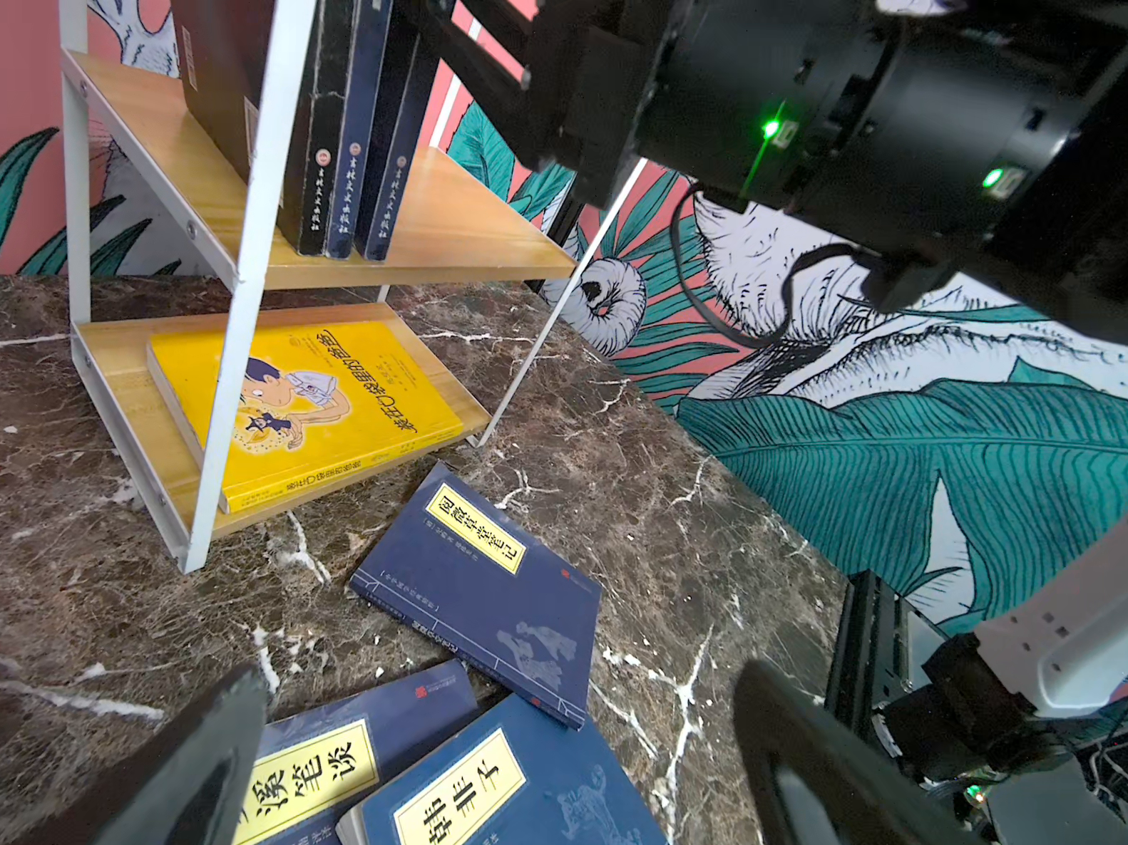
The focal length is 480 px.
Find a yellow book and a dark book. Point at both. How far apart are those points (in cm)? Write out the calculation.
Yellow book: at (340, 405), depth: about 39.6 cm
Dark book: at (454, 571), depth: about 38.0 cm
Difference in the image plane: about 15.6 cm
Depth difference = 39.6 - 38.0 = 1.6 cm
Straight-line distance = sqrt(difference in the image plane^2 + depth difference^2) = sqrt(15.6^2 + 1.6^2) = 15.7 cm
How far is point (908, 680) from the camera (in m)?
0.566
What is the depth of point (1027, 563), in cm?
61.4
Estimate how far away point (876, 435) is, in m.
0.686
